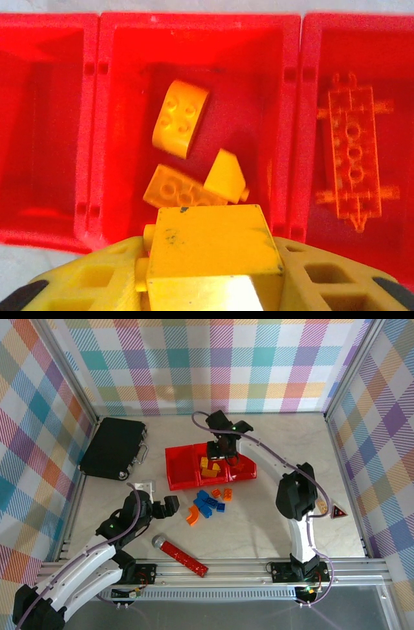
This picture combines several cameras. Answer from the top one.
Operator: hey which is further back, the yellow brick at 210,243 or the spot at 226,39
Robot: The spot at 226,39.
Operator: is the spot at 356,50 closer than 12 cm to the camera
Robot: No.
Operator: Seen from the camera, which is farther off, the spot at 57,228 or the spot at 125,23?
Robot: The spot at 57,228.
Operator: At what distance from the camera does the spot at 322,13 appear? No need to be exact.
Robot: Approx. 14 cm.
